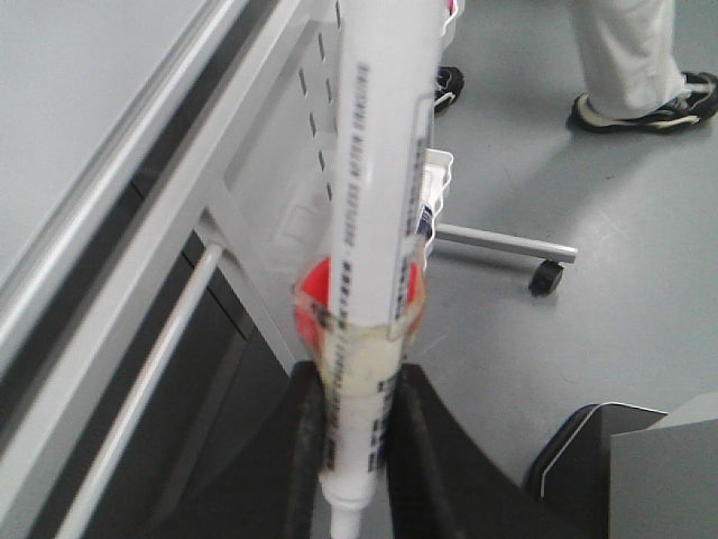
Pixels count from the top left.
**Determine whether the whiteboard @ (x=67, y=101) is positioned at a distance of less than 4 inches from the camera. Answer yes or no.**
no

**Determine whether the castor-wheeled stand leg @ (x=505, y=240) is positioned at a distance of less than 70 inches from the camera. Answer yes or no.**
yes

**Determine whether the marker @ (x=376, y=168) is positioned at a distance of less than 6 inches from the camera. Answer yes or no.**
yes

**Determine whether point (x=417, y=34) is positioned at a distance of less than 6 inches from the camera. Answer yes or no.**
yes

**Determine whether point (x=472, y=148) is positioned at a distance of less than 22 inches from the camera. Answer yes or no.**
no

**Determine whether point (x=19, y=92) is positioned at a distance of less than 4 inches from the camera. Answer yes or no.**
no

